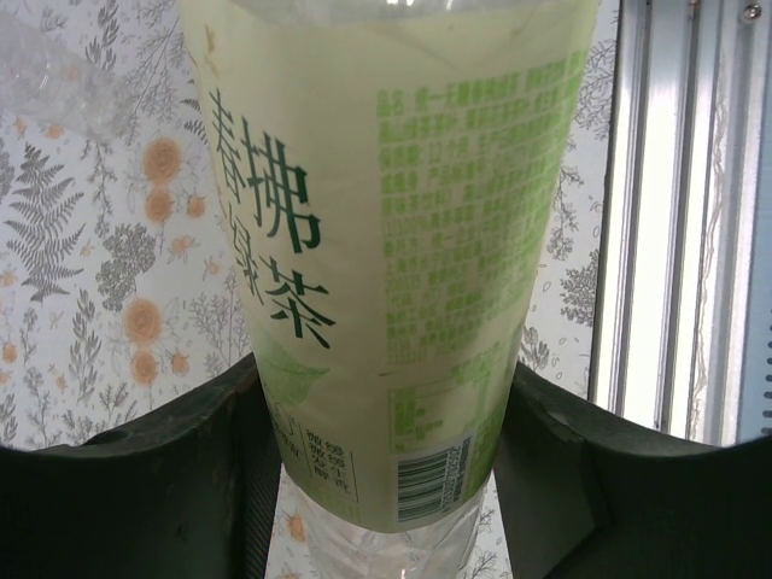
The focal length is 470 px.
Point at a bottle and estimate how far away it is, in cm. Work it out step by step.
Position in the image: (52, 85)
Opposite edges: (46, 122), (69, 51)
Size in the image = √((69 - 46)² + (122 - 51)²) = 75 px
Real size ≈ 6.3 cm
Distance = focal length · real size / size in the image = 470 · 6.3 / 75 = 39.5 cm
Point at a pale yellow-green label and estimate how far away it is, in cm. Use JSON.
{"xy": [387, 151], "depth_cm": 4.9}
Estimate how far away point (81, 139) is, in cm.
45.1
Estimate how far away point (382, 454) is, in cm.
8.2
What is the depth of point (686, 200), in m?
0.32
